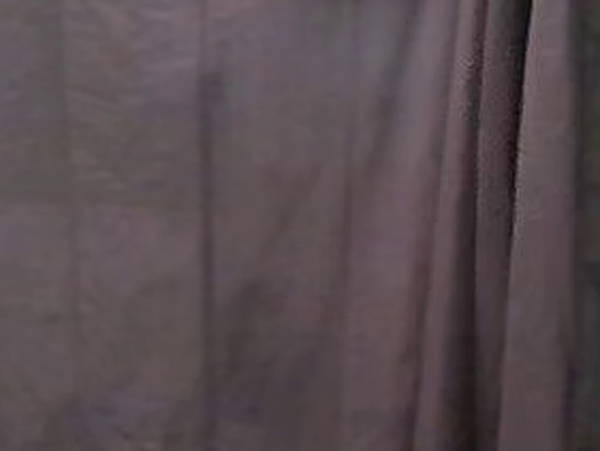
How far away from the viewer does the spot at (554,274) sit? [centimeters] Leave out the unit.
82.0
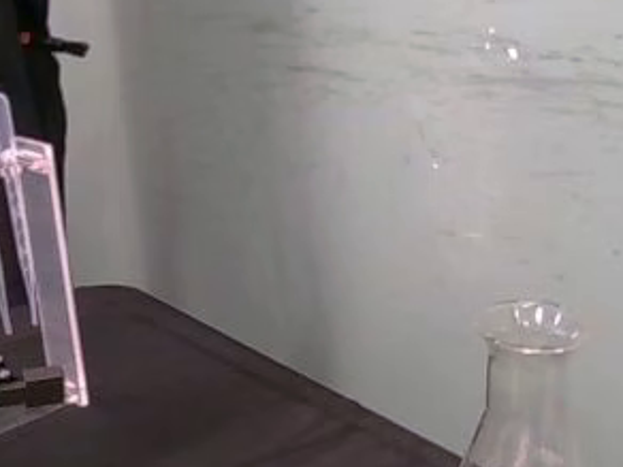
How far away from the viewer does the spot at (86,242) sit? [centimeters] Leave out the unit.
154.6
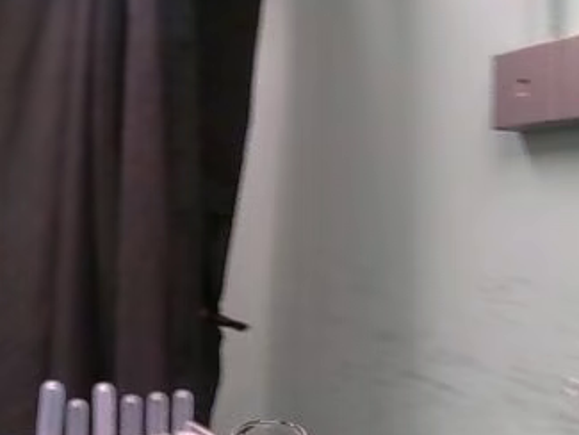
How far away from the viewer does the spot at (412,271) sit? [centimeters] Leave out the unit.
101.2
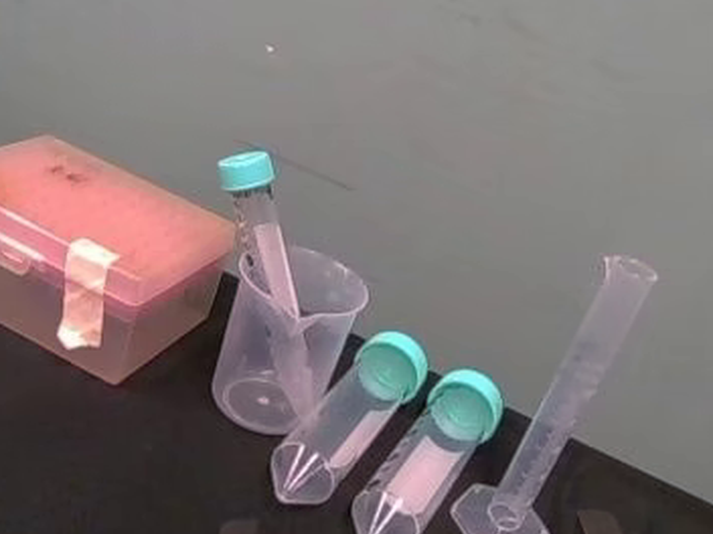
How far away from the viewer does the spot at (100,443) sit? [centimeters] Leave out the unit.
31.1
